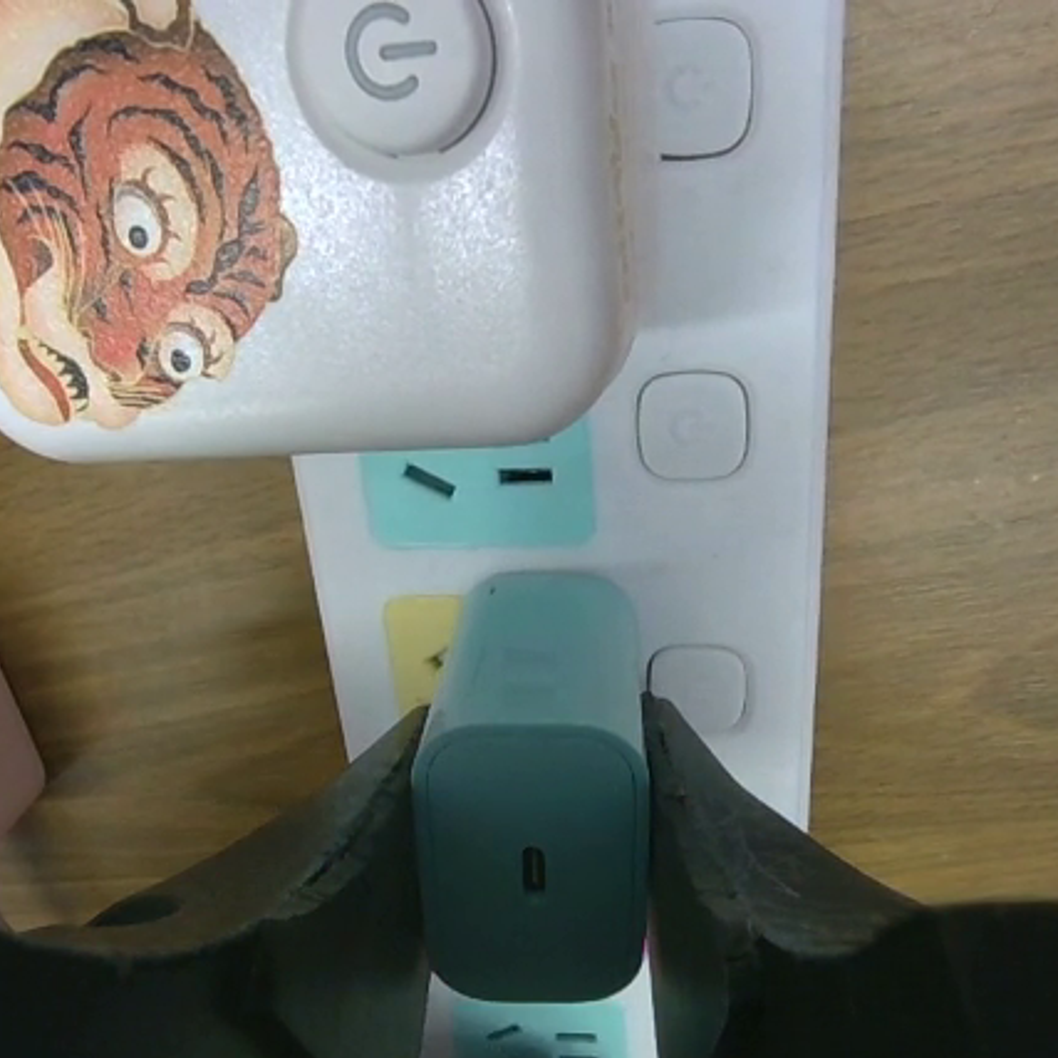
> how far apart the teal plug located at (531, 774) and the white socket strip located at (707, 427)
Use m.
Looks like 0.062 m.
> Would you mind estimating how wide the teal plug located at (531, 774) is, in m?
0.026 m wide.
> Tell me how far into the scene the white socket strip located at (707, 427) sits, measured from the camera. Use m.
Looks like 0.145 m.
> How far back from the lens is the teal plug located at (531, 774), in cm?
About 10.9 cm.
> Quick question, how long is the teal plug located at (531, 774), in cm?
Somewhere around 6.0 cm.
